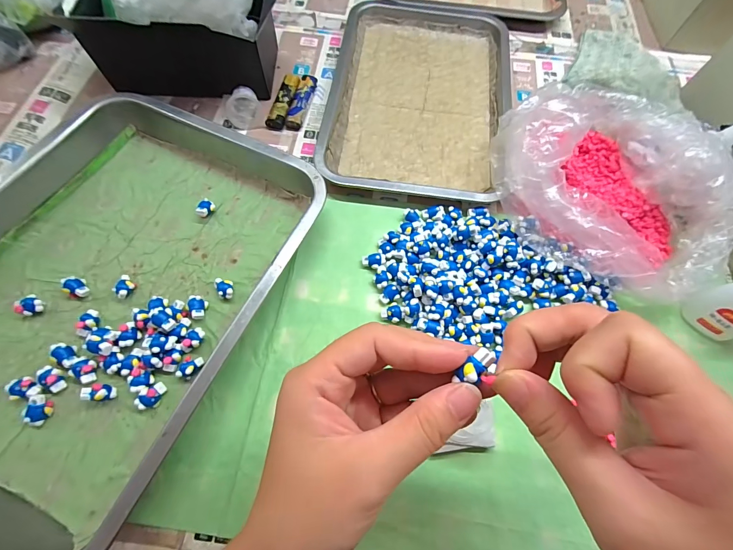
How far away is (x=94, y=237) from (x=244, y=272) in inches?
5.83

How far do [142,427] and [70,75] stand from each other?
0.40m

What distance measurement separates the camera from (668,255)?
12.85 inches

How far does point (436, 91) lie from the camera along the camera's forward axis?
1.392 ft

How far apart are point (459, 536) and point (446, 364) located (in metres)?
0.17

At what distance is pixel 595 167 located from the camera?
373mm

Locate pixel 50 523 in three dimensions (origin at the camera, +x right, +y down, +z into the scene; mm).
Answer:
(-214, 168, 230)

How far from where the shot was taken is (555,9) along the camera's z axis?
0.47 metres

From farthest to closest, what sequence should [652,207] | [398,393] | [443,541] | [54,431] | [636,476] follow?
[652,207] > [54,431] > [443,541] > [398,393] > [636,476]

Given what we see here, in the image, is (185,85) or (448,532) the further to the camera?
(185,85)

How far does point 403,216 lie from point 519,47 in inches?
13.09

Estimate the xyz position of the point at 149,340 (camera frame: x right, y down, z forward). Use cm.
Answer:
(-17.3, 5.3, 27.2)

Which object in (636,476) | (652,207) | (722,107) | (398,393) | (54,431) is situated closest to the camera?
(636,476)

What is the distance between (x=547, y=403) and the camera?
0.428 ft

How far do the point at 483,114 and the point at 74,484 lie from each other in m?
0.52

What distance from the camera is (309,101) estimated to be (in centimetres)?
40.6

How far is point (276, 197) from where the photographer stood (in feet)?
1.15

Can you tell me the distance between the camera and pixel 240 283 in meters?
0.31

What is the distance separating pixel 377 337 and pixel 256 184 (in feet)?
0.87

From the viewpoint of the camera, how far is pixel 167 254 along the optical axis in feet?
1.05

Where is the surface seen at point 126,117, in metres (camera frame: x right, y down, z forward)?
(-0.247, -0.162, 0.355)

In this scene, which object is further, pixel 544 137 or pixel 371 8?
pixel 371 8

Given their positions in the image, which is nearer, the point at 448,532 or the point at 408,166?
the point at 448,532
